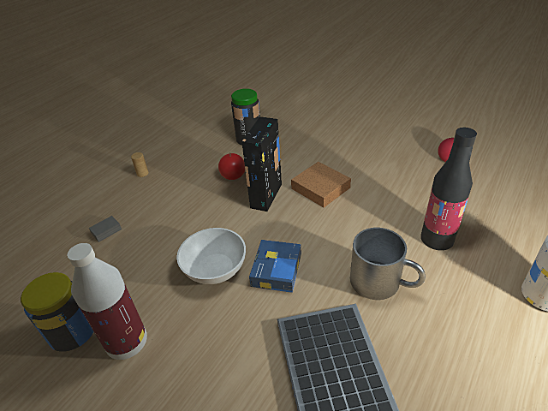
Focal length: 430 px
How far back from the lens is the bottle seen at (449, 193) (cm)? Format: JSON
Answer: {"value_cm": 70.4}
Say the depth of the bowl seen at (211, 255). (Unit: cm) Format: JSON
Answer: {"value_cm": 80.6}
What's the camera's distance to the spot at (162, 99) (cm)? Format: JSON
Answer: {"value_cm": 129.8}
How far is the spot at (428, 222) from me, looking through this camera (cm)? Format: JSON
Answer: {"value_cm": 77.0}
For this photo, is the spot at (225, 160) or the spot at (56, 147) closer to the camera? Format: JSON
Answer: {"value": "spot at (225, 160)"}
